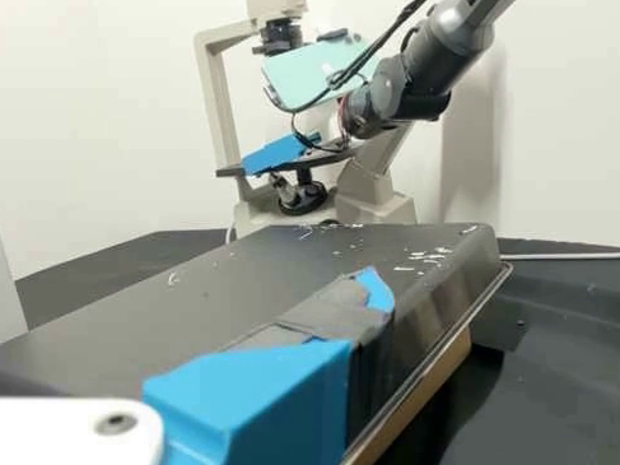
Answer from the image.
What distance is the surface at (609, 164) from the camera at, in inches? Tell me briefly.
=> The surface at (609, 164) has a depth from the camera of 29.6 in.
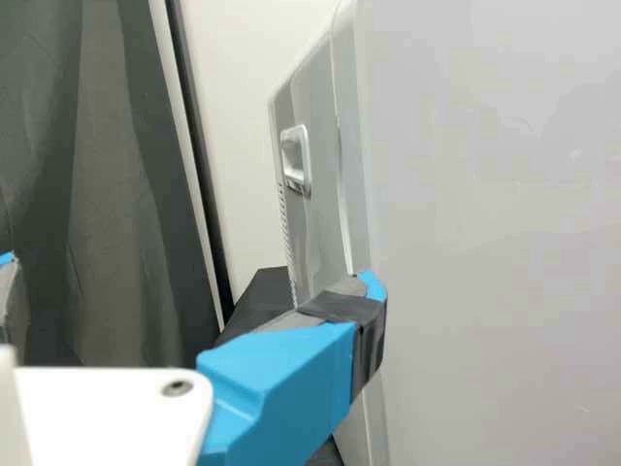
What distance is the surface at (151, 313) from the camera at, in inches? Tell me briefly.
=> The surface at (151, 313) has a depth from the camera of 33.2 in.
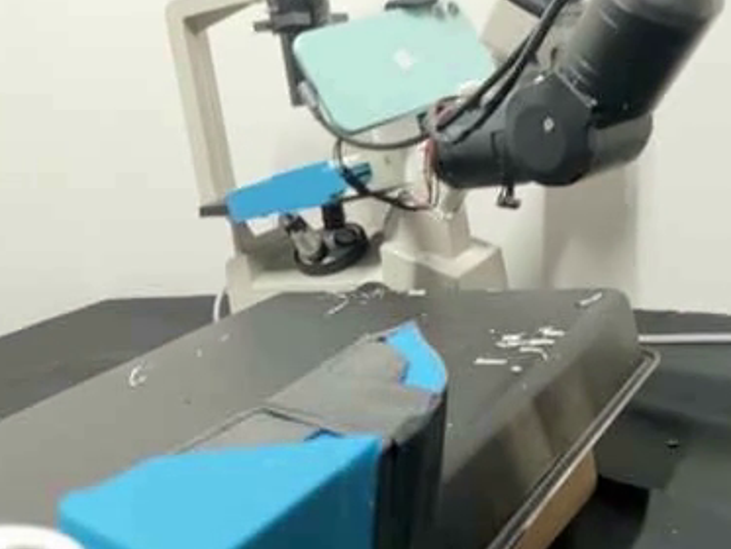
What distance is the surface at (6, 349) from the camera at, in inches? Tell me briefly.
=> The surface at (6, 349) has a depth from the camera of 43.6 in.
